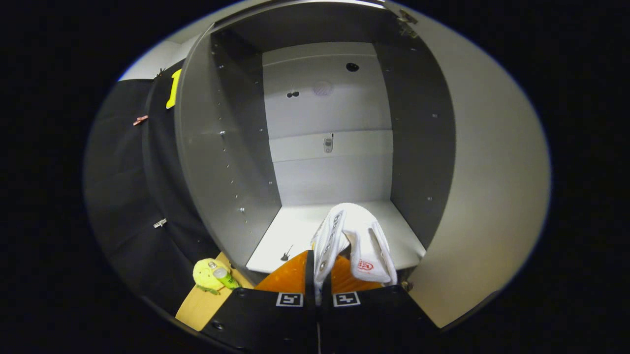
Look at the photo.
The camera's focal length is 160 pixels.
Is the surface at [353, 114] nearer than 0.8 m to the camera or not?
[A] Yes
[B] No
A
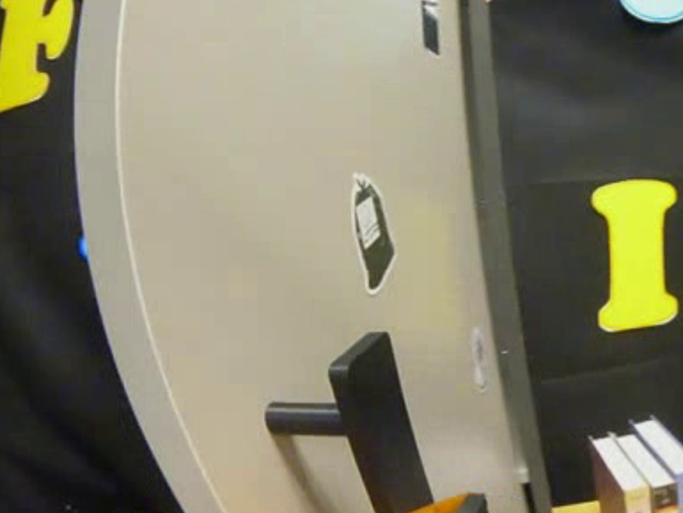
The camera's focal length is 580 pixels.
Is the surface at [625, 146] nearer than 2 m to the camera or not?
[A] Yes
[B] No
A
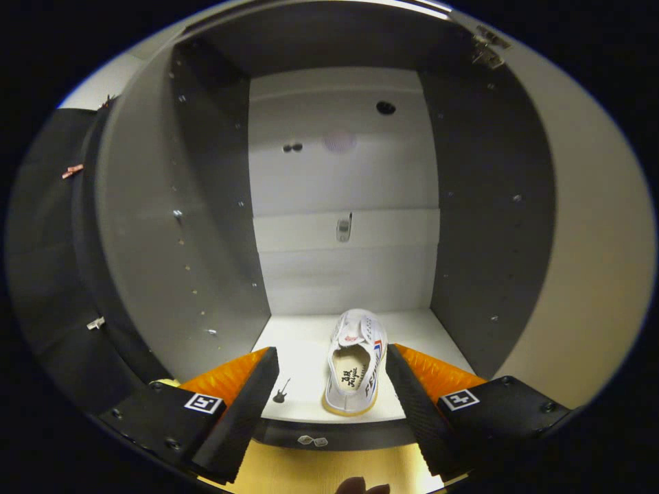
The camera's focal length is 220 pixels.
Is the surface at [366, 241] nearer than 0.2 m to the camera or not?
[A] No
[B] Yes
A
